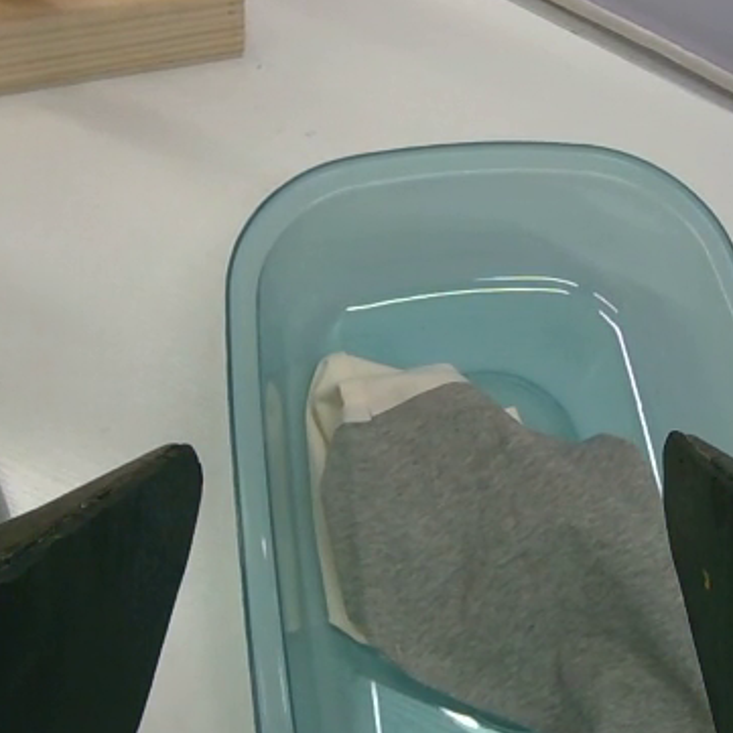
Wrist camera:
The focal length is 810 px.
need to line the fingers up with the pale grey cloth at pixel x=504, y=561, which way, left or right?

right

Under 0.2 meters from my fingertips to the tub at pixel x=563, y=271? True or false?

False.

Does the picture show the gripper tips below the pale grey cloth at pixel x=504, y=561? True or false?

False.

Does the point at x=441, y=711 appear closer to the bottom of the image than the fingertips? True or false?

True.

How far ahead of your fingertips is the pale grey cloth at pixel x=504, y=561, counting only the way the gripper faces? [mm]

70

